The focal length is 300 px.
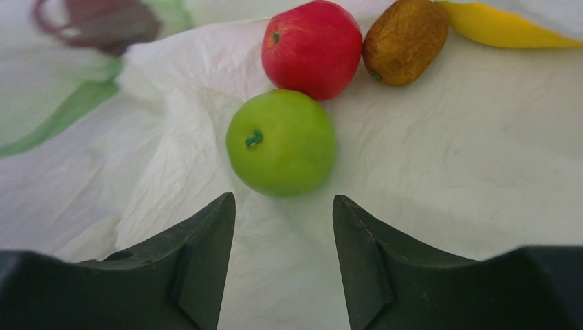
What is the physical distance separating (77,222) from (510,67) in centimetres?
42.9

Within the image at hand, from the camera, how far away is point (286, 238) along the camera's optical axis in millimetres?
236

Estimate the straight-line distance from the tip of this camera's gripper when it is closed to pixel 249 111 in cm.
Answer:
8.2

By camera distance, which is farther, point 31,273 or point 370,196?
point 370,196

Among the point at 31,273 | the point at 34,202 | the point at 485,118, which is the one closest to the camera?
the point at 31,273

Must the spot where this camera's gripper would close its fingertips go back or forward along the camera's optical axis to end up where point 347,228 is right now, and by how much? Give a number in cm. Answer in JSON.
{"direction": "back", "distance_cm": 3.4}

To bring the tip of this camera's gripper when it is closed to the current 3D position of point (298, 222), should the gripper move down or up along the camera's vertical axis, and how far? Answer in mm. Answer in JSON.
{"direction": "down", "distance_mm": 27}

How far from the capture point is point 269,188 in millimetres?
202

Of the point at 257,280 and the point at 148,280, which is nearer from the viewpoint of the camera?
the point at 148,280

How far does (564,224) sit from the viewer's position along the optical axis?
167 millimetres

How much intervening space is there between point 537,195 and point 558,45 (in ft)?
0.34

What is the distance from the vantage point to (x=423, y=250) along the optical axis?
0.256 feet

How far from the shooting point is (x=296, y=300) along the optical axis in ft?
0.71

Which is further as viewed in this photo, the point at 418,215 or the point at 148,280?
the point at 418,215

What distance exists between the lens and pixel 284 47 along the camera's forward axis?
21.2 cm

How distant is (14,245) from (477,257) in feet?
1.45

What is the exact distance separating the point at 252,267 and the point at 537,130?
0.729ft

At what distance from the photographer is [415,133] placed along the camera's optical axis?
8.68 inches

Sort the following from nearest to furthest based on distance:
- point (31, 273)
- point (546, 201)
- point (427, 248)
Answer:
1. point (31, 273)
2. point (427, 248)
3. point (546, 201)

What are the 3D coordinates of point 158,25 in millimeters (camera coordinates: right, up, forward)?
(-187, 200, 423)

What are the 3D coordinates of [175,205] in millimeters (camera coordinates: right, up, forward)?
(-110, -39, 287)

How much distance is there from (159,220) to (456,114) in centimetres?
27.3

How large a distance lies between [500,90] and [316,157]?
139 millimetres

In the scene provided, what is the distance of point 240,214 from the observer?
0.26 meters

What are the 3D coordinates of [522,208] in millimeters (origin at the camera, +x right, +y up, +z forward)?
(140, -27, 178)

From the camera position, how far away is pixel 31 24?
0.39 m

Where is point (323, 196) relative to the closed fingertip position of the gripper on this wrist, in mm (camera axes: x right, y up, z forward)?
(30, -7, 85)
